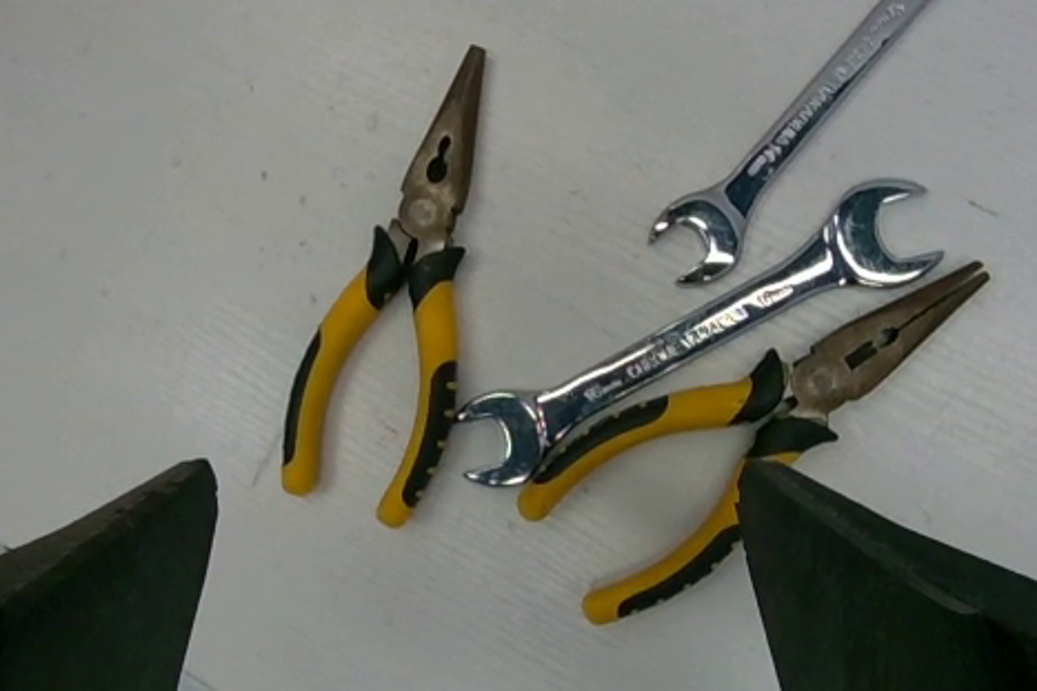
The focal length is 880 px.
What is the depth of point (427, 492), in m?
0.30
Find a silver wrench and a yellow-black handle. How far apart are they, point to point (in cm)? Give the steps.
Silver wrench: pixel (718, 209), depth ≈ 28.3 cm
Yellow-black handle: pixel (431, 276), depth ≈ 29.1 cm
Difference across the image ≈ 9.6 cm
Depth difference = 29.1 - 28.3 = 0.8 cm
Total distance = √(difference across the image² + depth difference²) = √(9.6² + 0.8²) = 9.6 cm
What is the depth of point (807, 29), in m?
0.28
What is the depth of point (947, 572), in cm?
9.2
